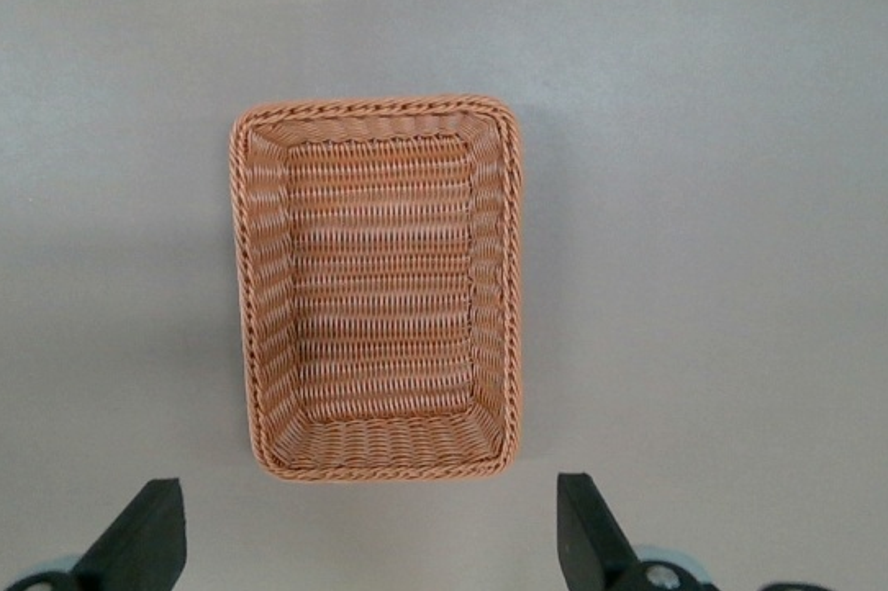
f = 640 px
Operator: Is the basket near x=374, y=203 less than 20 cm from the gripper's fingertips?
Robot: Nope.
